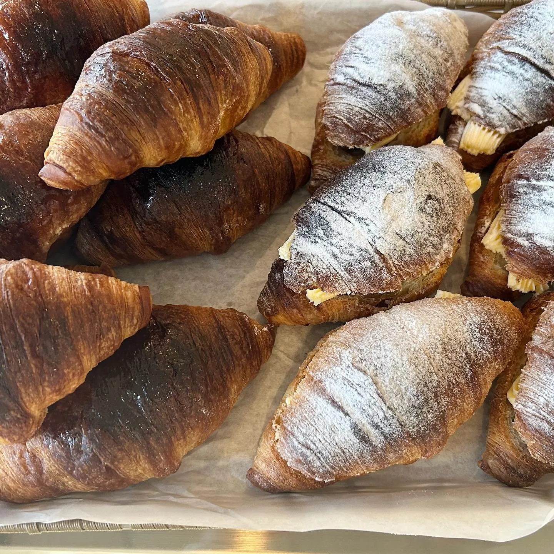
[INFO] the golden brown croissant at pixel [386, 390] depth value: 36.2 centimetres
[INFO] depth of the spot at [391, 72]: 40.6 centimetres
[INFO] depth reading for the spot at [369, 271]: 37.9 centimetres
[INFO] measured distance the spot at [50, 233] to the golden brown croissant at pixel [386, 390]: 18.2 centimetres
[INFO] camera range to the spot at [50, 233]: 37.5 centimetres
[INFO] the spot at [539, 437] depth from viewpoint: 36.4 centimetres
[INFO] distance from the spot at [391, 72] to the spot at [539, 437]: 20.2 centimetres
